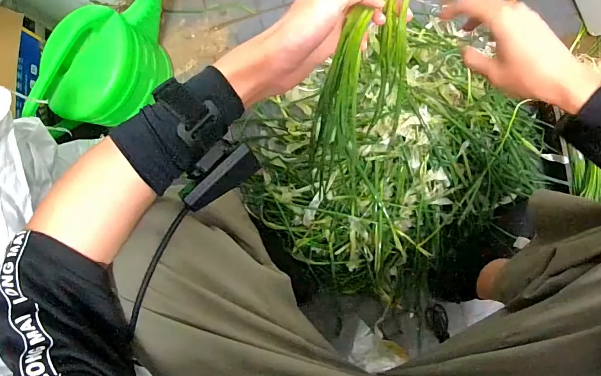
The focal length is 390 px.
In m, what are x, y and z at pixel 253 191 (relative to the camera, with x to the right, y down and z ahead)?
(-0.094, 0.007, 0.776)

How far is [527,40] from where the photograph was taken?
0.855 feet

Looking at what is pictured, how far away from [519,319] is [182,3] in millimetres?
913

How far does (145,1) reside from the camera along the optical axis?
66.5cm

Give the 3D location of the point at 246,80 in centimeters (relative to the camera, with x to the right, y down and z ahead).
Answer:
(-4.1, -7.7, 27.7)

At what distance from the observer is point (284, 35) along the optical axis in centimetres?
26.5

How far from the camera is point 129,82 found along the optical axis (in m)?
0.651

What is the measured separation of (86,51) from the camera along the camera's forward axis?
60.8 cm

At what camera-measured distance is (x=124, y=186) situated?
250 millimetres

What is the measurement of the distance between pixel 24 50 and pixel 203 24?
43.0 centimetres

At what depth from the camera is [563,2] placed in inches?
28.29

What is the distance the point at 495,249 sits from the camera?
70.2 cm

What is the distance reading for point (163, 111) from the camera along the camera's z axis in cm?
26.3

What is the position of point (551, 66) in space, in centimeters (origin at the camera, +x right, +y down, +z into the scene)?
(19.7, -9.6, 25.4)
